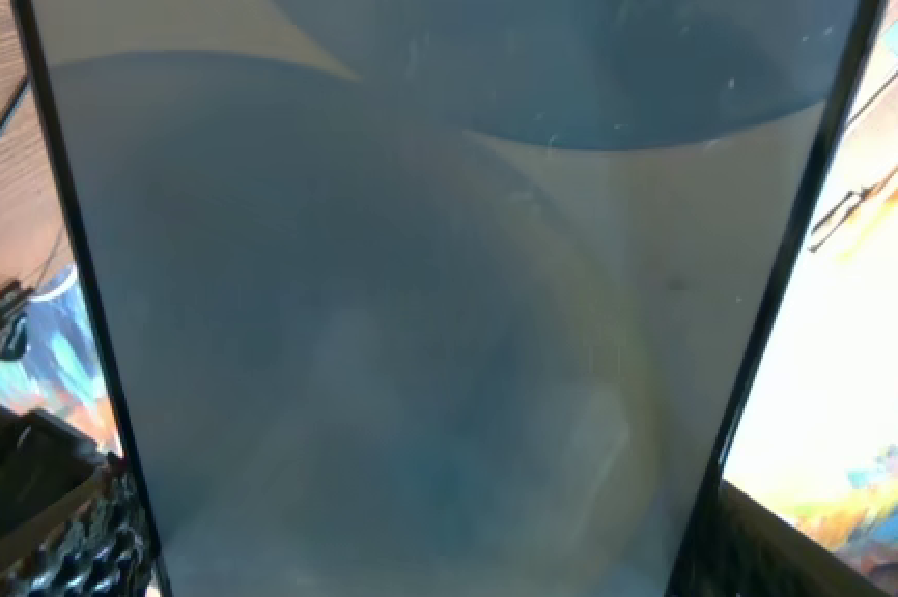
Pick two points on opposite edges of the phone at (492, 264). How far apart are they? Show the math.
Real size ≈ 7.7 cm
Opposite edges: (79, 264), (791, 264)
Size in the image = 791 - 79 = 712 px
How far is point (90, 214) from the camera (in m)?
0.072
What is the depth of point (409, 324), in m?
0.077
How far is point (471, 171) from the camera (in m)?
0.068
